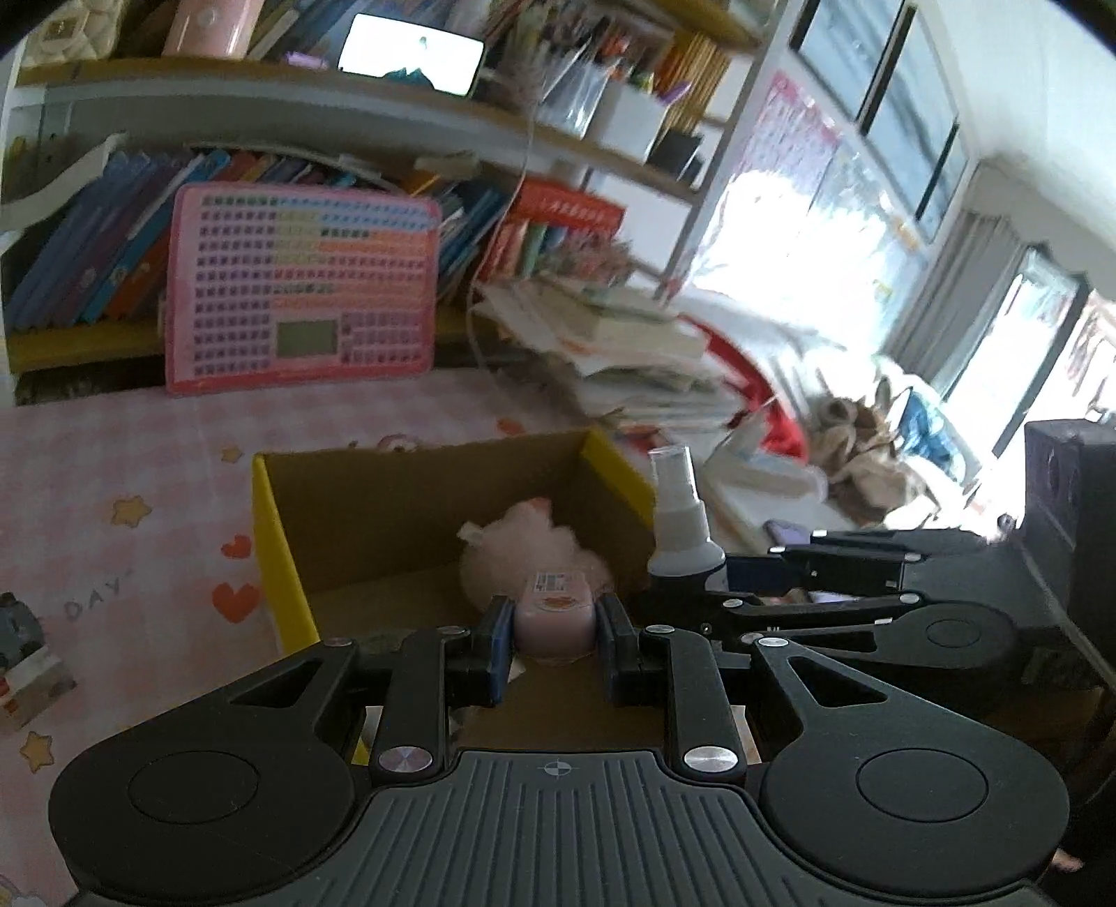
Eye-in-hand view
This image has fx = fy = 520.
Query: Which way should the open yellow cardboard box at (268,531) slide to get farther from the centre of the photo, left or right?
Result: left
Query: Would the lens need a shorter focus distance for the bottle at (680,531) than for the pink plush toy?
Result: yes
Query: If I tell someone to run a cable straight from the camera to one object, which needs more cable, the pink plush toy or the bottle at (680,531)?
Result: the pink plush toy
